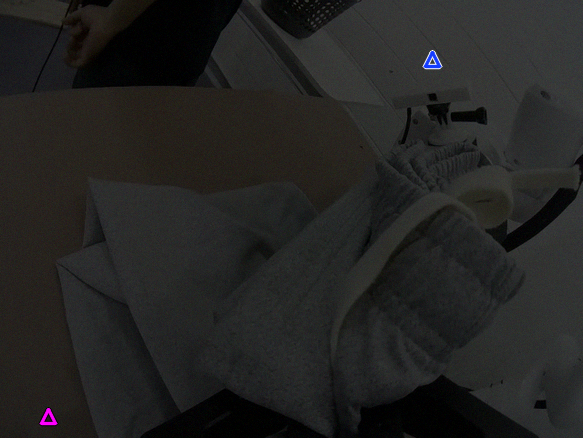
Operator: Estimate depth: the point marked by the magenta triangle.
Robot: about 0.129m
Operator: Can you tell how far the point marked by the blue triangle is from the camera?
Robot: about 1.404m
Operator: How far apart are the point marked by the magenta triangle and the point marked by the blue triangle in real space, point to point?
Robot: about 1.792m
